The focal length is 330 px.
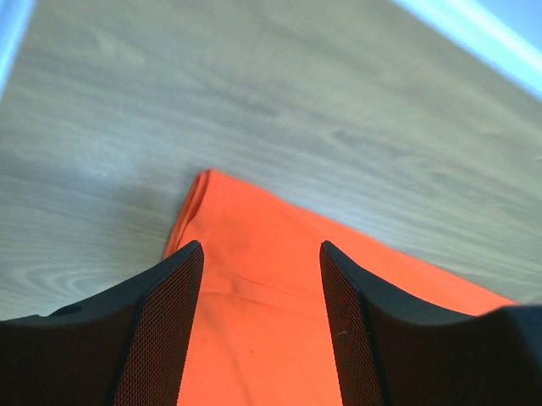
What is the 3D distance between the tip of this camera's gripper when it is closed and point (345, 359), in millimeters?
65

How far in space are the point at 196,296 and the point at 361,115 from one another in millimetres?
232

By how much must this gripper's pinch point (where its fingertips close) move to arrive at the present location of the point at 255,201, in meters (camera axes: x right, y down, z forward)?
(-0.008, -0.021, 0.110)

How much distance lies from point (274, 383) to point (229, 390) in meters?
0.039

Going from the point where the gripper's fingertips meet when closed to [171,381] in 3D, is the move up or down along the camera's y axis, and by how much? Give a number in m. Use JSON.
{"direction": "down", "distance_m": 0.039}

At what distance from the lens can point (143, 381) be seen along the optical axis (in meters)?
0.083

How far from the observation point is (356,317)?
0.279ft

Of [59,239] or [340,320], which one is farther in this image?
[59,239]

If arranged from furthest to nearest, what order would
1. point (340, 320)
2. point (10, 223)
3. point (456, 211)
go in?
point (456, 211)
point (10, 223)
point (340, 320)

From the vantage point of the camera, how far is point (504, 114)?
37.0cm

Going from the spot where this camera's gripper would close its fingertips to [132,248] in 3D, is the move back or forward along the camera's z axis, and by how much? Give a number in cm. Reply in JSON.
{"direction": "forward", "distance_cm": 8.6}

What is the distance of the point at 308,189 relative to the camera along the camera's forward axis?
0.285 meters

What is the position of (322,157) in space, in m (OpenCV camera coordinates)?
(0.042, -0.044, 0.288)

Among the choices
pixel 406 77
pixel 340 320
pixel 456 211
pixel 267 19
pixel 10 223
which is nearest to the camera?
pixel 340 320

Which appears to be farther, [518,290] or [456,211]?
[518,290]

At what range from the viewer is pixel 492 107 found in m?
0.363

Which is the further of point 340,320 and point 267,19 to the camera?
point 267,19

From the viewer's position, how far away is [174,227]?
0.805 ft

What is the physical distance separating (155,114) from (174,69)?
0.120 feet

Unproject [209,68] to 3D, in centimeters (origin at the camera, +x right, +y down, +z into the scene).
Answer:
(-4.9, -10.6, 25.0)

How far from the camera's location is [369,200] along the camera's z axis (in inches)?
12.14

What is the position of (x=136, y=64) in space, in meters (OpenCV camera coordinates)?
(-0.096, -0.101, 0.231)

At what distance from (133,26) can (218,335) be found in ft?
0.777

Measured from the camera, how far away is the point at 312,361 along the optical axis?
0.293 m

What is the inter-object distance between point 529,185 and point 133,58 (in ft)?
1.450

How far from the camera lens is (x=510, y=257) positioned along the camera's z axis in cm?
38.4

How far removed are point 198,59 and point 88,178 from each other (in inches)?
4.60
